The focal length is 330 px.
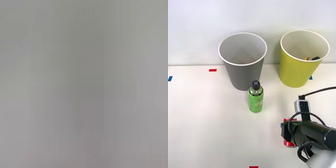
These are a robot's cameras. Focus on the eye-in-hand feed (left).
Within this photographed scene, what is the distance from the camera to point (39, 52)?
0.757 ft

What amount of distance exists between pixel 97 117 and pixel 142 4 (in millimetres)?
82

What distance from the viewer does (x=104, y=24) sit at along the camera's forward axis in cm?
23.4

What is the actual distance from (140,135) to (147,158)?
1.5cm

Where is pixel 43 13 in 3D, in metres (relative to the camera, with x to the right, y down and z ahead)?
(-0.028, -0.047, 0.241)

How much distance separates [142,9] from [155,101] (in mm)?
63

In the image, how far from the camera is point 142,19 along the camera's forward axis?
23.3cm

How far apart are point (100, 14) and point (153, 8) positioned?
35 millimetres

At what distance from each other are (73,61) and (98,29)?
2.7 centimetres

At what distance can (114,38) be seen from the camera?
0.754 ft

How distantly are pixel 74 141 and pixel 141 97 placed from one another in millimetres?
50

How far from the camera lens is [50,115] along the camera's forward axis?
214mm

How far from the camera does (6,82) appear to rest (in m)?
0.225

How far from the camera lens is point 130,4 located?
23.8 centimetres

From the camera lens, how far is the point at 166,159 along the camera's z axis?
199 millimetres

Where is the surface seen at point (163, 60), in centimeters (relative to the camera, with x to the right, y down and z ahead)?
(5.0, -1.4, 22.2)

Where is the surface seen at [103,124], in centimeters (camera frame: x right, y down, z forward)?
(1.2, 2.5, 20.9)

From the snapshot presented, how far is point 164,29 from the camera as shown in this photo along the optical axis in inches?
9.04
